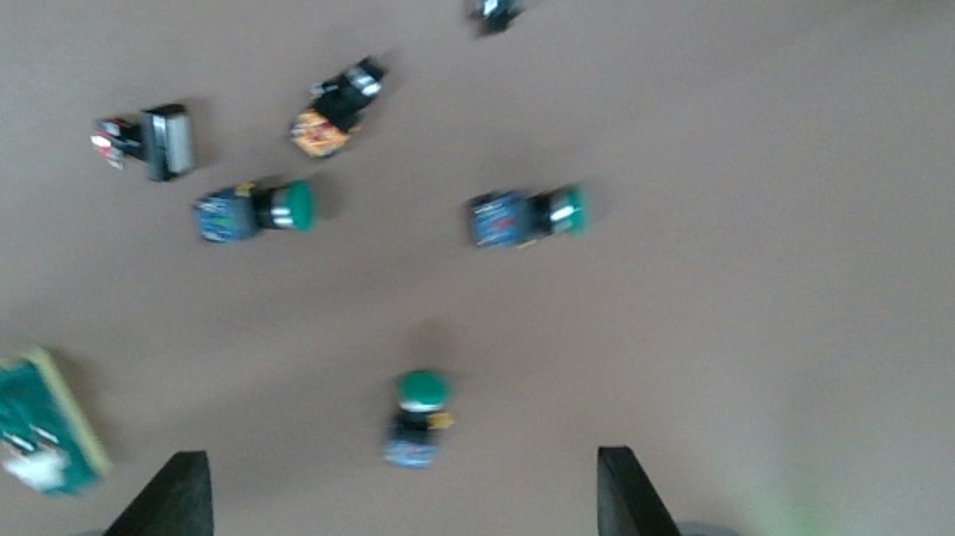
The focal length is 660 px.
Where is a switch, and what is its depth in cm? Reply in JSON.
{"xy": [36, 426], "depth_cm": 50.6}
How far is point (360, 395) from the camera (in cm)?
55.3
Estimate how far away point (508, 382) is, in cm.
55.2
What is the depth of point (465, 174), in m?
0.493
